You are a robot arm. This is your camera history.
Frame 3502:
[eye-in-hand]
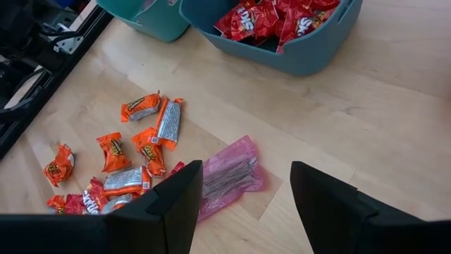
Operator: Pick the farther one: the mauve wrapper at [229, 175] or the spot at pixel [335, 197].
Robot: the mauve wrapper at [229, 175]
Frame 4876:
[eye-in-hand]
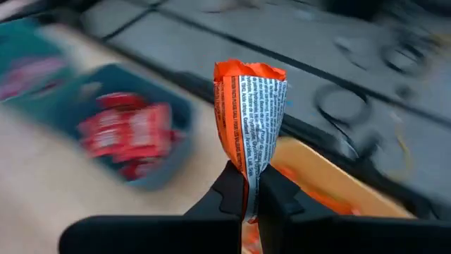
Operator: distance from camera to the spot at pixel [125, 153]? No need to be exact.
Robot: 13 inches
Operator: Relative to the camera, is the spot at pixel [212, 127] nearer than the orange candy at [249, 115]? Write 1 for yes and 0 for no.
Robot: 0
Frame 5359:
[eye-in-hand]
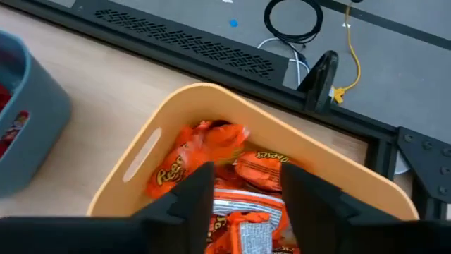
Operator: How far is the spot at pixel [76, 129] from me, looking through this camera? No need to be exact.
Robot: 9 inches
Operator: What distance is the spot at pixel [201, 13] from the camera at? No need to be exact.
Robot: 52 inches
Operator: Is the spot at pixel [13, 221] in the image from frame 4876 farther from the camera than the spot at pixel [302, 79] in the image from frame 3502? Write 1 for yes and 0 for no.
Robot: 1
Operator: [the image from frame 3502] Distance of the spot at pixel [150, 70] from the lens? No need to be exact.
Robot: 16 inches
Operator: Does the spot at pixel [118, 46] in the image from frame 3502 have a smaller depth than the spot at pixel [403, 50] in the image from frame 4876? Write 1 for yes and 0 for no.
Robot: 1
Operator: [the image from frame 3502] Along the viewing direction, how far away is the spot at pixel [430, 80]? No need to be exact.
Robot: 8 inches
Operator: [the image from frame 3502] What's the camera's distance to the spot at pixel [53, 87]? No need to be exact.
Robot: 21 inches
